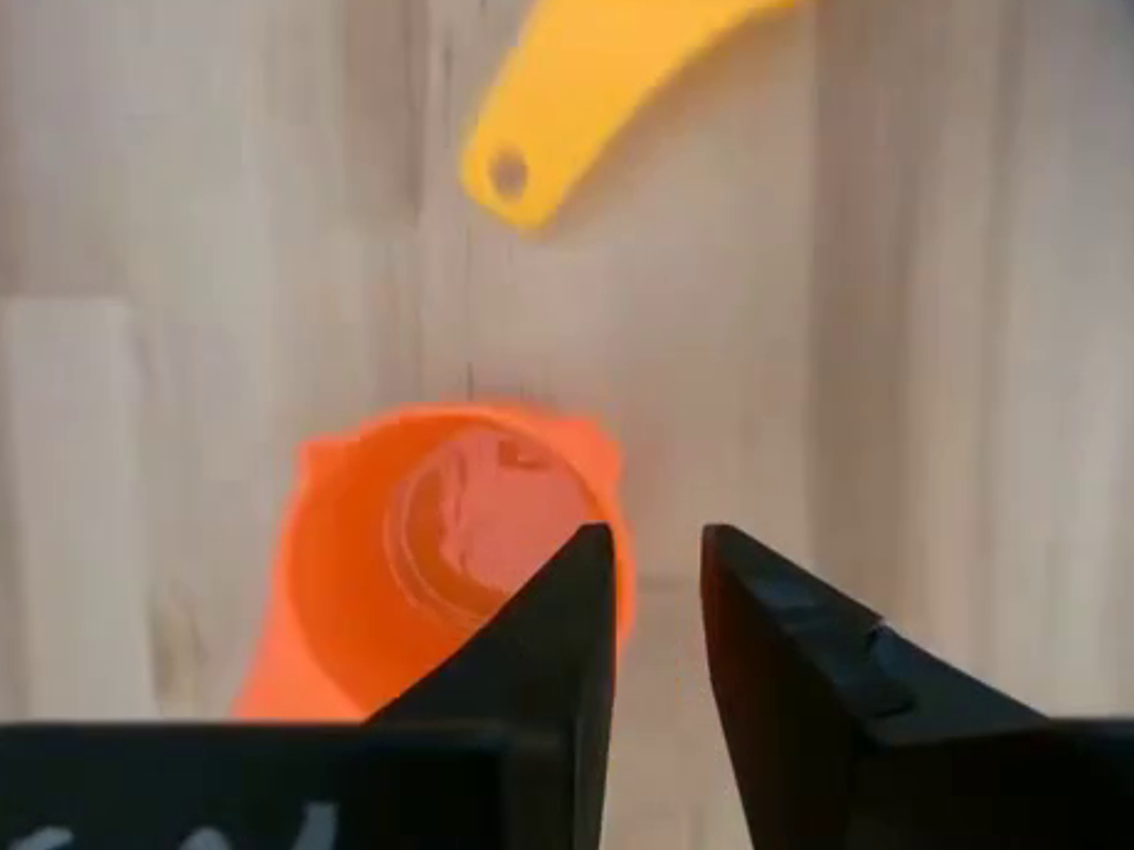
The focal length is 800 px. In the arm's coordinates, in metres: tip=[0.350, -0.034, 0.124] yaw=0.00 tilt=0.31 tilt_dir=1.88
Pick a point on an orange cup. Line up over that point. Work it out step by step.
Orange cup: at (440, 548)
Going straight down, the gripper lands at: (666, 453)
Gap right in the image ≈ -0.067 m
Gap up in the image ≈ -0.029 m
Image right, in the arm's axes = (cos(yaw), sin(yaw)) = (cos(0.00), sin(0.00)) = (1.000, 0.000)
Image up, in the arm's axes = (-sin(yaw), cos(yaw)) = (0.000, 1.000)
Move = gap right × image right + gap up × image up = -0.067 × (1.000, 0.000) + (-0.029) × (0.000, 1.000) = (-0.067, -0.029) m
New position = tip + move = (0.350, -0.034) + (-0.067, -0.029) = (0.283, -0.063) m
Distance to move = √((-0.067)² + (-0.029)²) = 0.073 m
Lined up already (within 0.02 m)? 0.073 ≥ 0.02, so no
